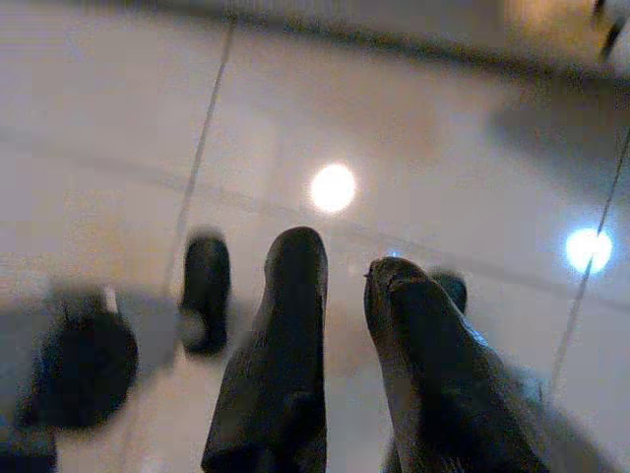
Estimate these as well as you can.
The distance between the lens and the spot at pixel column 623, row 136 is 22.4 in.
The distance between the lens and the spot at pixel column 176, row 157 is 24.3 in.
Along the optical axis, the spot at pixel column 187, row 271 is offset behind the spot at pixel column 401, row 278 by 18.5 in.
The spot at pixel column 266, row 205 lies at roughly 24.6 in from the camera.
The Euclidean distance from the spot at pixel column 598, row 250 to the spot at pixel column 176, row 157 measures 25.0 in.
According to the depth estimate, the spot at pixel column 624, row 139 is 22.4 in from the camera.
